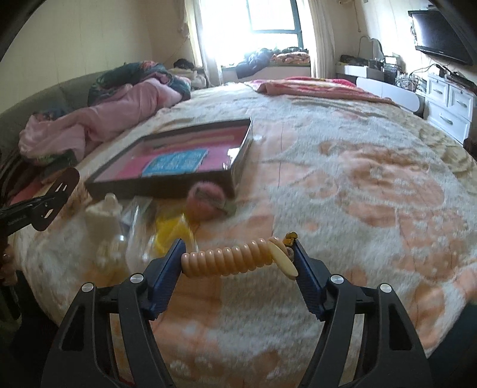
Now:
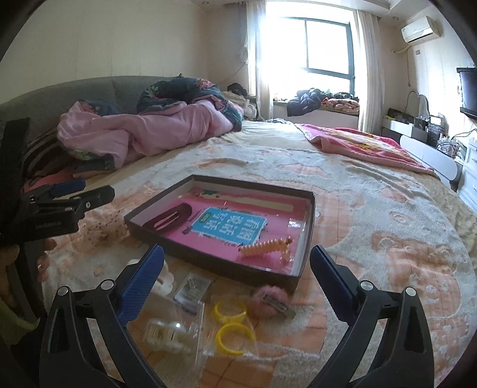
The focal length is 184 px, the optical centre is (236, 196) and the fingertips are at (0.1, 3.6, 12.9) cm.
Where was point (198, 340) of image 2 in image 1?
[130, 241]
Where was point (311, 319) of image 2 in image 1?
[254, 210]
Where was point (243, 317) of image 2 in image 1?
[181, 219]
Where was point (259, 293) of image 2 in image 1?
[192, 191]
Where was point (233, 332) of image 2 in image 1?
[172, 235]
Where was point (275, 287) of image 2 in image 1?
[207, 182]
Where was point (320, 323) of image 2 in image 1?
[264, 212]
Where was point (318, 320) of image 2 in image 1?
[262, 210]
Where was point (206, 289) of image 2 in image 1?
[148, 206]
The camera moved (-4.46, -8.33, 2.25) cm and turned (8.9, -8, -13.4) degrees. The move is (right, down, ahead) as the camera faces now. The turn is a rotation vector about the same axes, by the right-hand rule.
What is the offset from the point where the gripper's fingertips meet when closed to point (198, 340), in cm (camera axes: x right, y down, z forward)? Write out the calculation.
Match in image 1: (130, 241)
Lens distortion: too large to triangulate
Depth by eye ≈ 12.9 cm
Right of the camera ≈ -3.6 cm
Down from the camera ≈ 13.6 cm
From the fingertips = (right, down, depth) − fingertips = (-3.6, 13.6, 12.9) − (0.1, 3.6, 12.9) = (-3.7, 10.0, 0.0) cm
Would closing now pinch that exact spot? no
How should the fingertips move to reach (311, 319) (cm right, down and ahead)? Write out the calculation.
Match in image 1: (254, 210)
Lens distortion: too large to triangulate
Depth by eye ≈ 15.1 cm
Right of the camera ≈ 8.1 cm
Down from the camera ≈ 13.2 cm
From the fingertips = (right, down, depth) − fingertips = (8.1, 13.2, 15.1) − (0.1, 3.6, 12.9) = (8.0, 9.6, 2.2) cm
Would closing now pinch that exact spot? no
